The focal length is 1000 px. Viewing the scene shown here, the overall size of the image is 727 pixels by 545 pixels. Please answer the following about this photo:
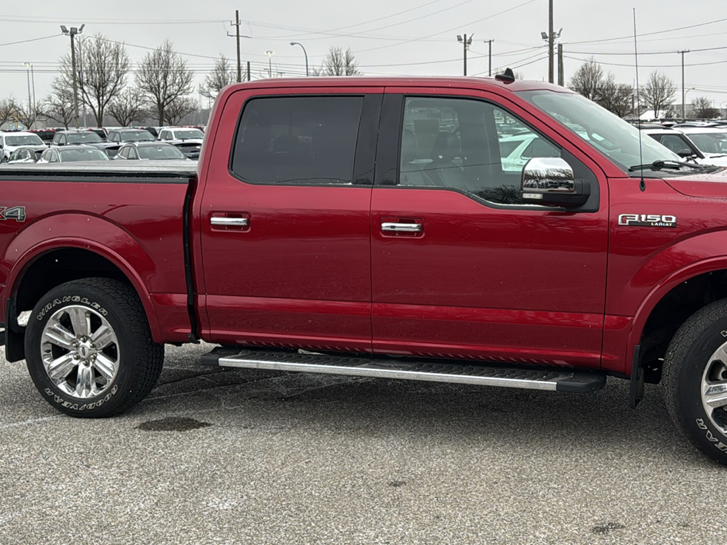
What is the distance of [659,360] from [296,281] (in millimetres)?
1960

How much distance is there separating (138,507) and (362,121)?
2.22 metres

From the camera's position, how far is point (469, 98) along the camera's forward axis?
513 cm

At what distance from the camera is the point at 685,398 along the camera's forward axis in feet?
15.0

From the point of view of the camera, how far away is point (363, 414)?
19.0 ft

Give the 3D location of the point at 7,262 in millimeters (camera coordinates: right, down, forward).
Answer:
(-2045, -61, 6011)

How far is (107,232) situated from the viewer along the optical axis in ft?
18.8

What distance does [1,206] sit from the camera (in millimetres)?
6043

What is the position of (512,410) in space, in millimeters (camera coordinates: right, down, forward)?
(866, 804, 5774)

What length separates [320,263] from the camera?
5.26 m

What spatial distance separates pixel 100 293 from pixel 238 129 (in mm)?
1210

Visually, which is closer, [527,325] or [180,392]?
[527,325]

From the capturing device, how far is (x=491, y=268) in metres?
4.90

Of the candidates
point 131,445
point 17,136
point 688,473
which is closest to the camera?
point 688,473

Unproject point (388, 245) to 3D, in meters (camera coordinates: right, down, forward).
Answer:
(0.13, -0.14, 5.08)

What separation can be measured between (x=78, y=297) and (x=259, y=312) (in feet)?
3.60

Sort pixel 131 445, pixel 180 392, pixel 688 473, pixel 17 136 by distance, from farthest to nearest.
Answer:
pixel 17 136, pixel 180 392, pixel 131 445, pixel 688 473

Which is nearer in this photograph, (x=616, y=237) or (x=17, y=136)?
(x=616, y=237)

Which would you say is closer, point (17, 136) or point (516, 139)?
point (516, 139)

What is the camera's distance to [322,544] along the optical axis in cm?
400

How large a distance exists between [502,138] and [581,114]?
0.58 metres

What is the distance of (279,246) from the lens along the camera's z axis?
535 cm

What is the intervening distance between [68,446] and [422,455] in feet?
6.14
